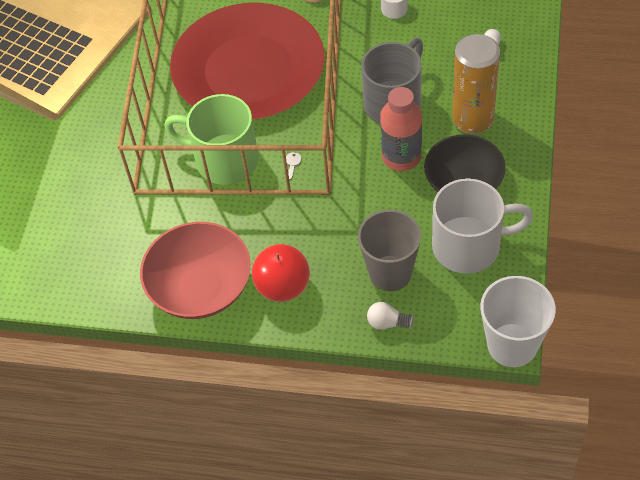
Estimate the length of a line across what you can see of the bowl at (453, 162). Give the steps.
Physical span ≈ 9.7 cm
Opposite edges: (424, 164), (504, 160)
Apparent span = √((504 - 424)² + (164 - 160)²) = 80 px
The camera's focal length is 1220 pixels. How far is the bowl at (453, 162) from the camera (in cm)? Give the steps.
Depth = focal length · physical span / apparent span = 1220 · 9.7 / 80 = 147.9 cm
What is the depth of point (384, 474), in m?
1.01
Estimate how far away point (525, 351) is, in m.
1.31
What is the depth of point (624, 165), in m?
2.65
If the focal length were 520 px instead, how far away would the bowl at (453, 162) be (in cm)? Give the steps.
Depth = focal length · physical span / apparent span = 520 · 9.7 / 80 = 63.0 cm
